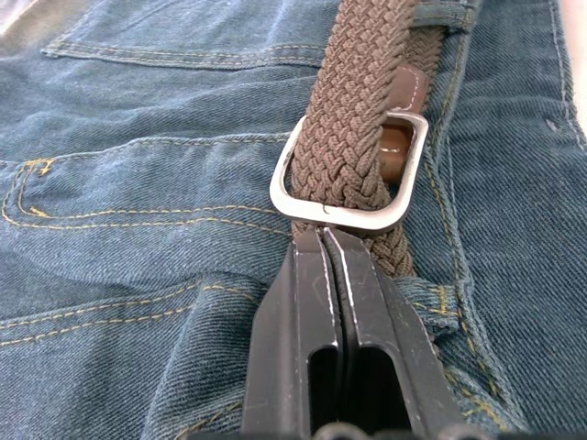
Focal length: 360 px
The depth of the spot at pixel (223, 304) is 0.093 metres.
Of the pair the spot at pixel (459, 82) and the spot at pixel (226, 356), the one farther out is the spot at pixel (459, 82).
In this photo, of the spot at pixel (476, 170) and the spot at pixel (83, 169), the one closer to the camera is the spot at pixel (476, 170).
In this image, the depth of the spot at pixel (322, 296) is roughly 0.066 metres.
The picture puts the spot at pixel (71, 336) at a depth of 0.108 metres.
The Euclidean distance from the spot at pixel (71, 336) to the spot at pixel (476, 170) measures 0.133 metres.
